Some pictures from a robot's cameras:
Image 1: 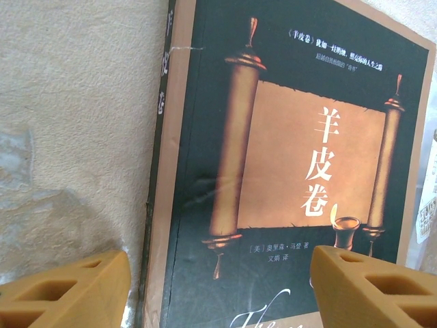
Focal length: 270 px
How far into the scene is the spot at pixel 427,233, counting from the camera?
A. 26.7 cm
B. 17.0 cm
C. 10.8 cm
B
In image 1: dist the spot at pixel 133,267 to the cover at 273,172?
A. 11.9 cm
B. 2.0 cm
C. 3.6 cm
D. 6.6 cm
D
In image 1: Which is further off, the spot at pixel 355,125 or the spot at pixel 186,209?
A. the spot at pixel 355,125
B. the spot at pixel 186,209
A
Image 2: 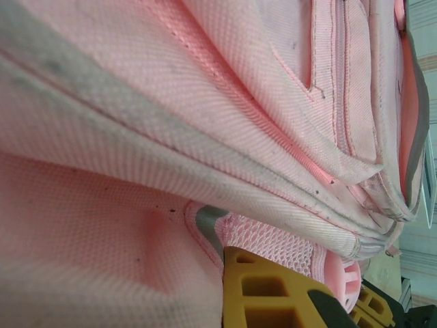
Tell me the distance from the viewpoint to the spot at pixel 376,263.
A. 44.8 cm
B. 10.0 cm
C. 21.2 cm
A
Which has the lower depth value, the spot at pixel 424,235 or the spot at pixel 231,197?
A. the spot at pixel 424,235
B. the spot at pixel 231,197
B
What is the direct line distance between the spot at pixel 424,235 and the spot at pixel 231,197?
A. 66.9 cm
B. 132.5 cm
A
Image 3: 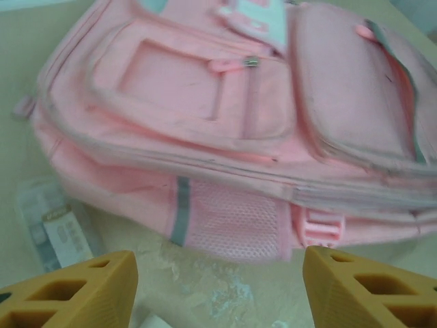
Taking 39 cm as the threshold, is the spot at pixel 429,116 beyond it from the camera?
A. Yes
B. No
B
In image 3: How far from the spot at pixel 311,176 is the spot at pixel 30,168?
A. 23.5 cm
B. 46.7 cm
A
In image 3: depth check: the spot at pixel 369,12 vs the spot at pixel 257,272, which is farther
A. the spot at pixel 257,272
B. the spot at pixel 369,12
B
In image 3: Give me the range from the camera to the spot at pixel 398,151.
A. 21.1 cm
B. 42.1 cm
A
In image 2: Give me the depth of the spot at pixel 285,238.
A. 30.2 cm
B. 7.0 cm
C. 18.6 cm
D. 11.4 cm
D
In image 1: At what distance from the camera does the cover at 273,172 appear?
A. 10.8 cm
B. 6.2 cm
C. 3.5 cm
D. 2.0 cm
A
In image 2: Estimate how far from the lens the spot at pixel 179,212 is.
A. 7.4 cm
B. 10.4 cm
A
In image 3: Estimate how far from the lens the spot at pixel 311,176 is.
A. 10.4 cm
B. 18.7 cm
B
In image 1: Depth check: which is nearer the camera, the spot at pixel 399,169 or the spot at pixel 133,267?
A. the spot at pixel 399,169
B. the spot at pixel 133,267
B
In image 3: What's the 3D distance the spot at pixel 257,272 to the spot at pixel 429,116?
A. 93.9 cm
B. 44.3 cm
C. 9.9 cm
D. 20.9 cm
D
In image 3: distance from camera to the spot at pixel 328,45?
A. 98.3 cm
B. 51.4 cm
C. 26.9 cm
C
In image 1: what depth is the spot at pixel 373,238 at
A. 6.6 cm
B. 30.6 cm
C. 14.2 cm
C
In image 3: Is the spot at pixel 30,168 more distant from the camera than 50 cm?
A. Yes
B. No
B
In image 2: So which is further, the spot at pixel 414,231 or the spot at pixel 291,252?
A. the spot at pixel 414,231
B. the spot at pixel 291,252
A
